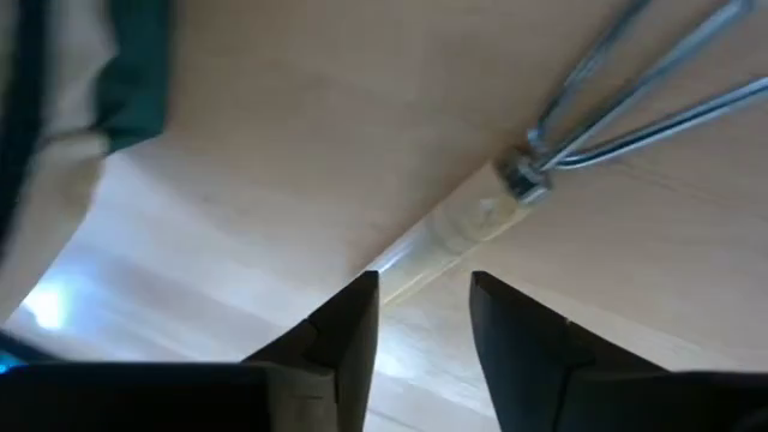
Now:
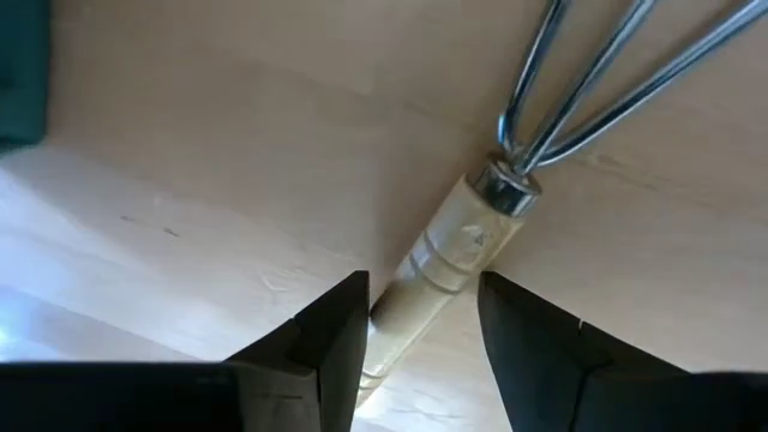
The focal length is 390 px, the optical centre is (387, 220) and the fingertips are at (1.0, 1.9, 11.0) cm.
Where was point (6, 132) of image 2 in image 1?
[134, 124]
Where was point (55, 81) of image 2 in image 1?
[174, 87]
